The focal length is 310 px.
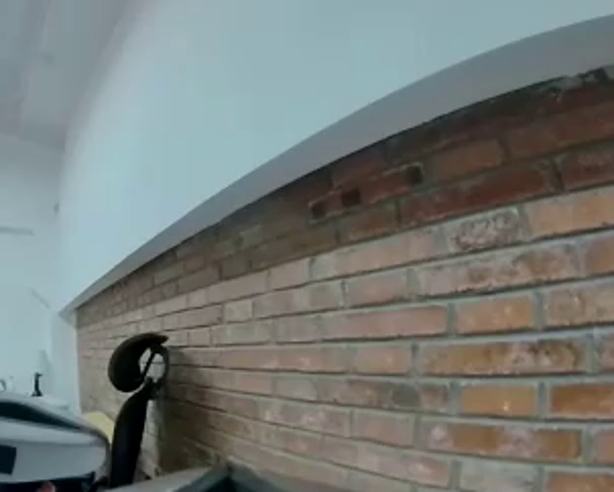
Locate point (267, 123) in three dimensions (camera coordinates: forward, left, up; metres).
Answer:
(0.535, 0.064, 0.214)

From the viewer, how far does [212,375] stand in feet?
2.384

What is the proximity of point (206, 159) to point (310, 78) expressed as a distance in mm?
276

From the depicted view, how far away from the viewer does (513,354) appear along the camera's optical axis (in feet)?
1.194

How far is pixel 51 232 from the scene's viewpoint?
1.902 metres

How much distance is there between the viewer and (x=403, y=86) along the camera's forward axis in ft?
1.270

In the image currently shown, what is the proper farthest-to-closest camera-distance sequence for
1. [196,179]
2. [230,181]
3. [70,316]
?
[70,316], [196,179], [230,181]

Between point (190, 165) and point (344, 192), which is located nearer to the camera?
point (344, 192)

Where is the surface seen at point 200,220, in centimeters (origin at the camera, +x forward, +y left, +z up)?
(71.1, 24.9, 6.6)

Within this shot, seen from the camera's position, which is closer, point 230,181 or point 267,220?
point 230,181

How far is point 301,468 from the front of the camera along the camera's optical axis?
506 millimetres

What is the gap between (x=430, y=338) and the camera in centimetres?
43.8

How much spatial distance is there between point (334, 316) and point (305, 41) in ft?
1.568

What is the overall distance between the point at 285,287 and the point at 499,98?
1.621ft

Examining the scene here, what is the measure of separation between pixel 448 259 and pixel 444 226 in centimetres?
4.9

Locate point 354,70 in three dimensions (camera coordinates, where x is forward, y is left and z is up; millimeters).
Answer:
(437, -72, 252)

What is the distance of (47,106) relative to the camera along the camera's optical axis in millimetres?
1918

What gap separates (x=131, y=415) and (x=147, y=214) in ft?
1.784

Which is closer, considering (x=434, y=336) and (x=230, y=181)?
(x=434, y=336)

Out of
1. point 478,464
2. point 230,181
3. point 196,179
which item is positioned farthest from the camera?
point 196,179

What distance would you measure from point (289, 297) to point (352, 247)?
0.546 ft

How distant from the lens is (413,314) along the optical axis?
46.2 cm

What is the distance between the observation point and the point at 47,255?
71.86 inches
